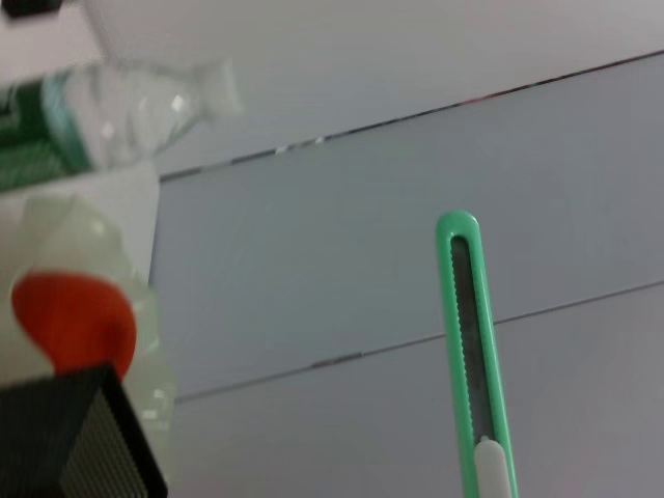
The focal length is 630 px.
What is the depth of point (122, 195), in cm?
69.4
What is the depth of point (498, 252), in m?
0.642
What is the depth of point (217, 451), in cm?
51.8
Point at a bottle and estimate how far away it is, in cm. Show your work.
Location: (100, 116)
Opposite edges: (103, 64), (124, 165)
Size in pixels = sqrt((124 - 103)^2 + (165 - 64)^2) = 103 px
Real size ≈ 5.4 cm
Depth = focal length * real size / size in pixels = 630 * 5.4 / 103 = 33.0 cm
